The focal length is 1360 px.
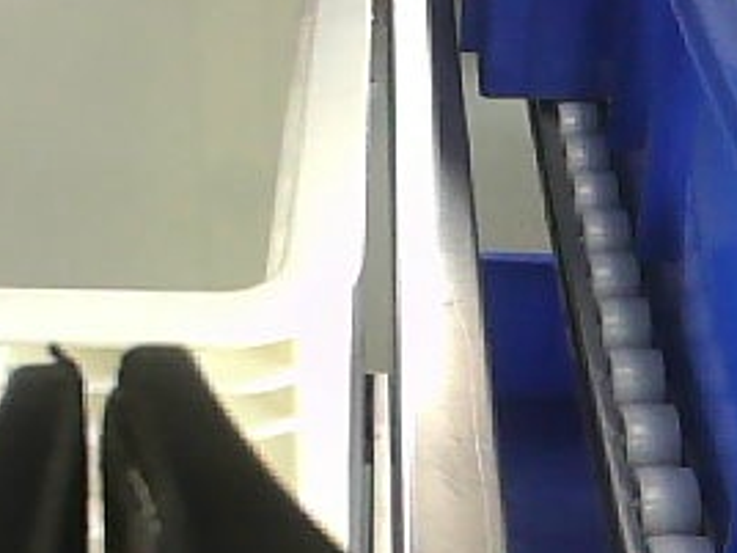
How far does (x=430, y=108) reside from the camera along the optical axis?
67.8 centimetres

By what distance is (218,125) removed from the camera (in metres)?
0.484

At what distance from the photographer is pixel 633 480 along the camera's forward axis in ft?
1.624

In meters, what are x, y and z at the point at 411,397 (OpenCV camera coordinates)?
(0.016, 0.045, 0.510)

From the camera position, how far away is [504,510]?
46.2 centimetres

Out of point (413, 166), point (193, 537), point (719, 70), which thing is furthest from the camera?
point (413, 166)

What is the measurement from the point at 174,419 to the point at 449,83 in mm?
610

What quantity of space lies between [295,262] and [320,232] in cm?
1.2

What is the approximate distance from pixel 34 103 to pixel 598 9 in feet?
0.986

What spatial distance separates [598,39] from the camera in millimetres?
676

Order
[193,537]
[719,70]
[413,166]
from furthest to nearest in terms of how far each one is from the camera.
1. [413,166]
2. [719,70]
3. [193,537]

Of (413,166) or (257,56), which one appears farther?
(413,166)

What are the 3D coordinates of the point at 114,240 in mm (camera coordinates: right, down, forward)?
(-97, -14, 514)

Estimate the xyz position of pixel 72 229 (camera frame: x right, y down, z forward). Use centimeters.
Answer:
(-11.2, -1.8, 51.4)

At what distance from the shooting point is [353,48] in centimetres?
33.1

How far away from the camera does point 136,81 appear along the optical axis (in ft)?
1.571

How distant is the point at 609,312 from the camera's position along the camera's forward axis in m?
0.566

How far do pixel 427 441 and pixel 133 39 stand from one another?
17.5cm

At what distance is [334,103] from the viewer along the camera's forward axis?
0.989 feet

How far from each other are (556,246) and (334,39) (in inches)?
12.31

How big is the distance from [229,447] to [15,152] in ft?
1.370

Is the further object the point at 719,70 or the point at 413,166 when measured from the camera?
the point at 413,166
